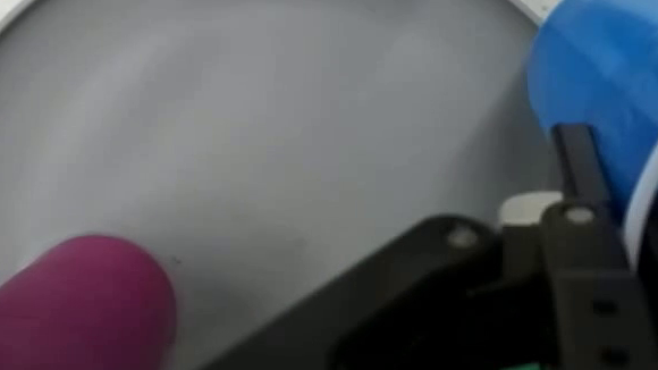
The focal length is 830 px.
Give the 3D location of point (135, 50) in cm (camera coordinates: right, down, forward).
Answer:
(-6.8, -4.8, 30.3)

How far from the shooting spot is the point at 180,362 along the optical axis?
1.151 feet

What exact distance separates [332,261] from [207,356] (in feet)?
0.212

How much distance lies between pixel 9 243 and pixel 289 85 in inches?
4.73

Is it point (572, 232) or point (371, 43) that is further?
point (371, 43)

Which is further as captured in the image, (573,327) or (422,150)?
(422,150)

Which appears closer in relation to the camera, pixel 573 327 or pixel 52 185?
pixel 573 327

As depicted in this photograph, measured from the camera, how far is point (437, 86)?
0.303 meters

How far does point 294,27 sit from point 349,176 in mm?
60

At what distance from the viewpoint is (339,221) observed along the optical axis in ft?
1.067

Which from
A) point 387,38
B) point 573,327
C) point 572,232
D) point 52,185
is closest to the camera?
point 573,327

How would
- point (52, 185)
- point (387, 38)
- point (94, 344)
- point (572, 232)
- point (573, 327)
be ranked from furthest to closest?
point (52, 185), point (387, 38), point (94, 344), point (572, 232), point (573, 327)

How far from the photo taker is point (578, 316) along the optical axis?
9.5 cm

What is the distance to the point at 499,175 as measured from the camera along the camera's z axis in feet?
1.032

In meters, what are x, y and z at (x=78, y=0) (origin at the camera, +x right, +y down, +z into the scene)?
(-0.085, -0.064, 0.292)

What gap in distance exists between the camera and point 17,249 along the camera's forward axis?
1.088ft

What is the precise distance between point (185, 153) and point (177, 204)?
0.068ft

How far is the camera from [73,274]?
0.299 m

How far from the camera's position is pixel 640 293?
0.097m

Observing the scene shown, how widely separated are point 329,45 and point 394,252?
19.1cm

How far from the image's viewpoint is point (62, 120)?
0.313 metres

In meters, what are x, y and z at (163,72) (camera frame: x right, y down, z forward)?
(-0.059, -0.041, 0.307)

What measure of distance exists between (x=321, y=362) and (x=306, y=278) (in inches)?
9.36
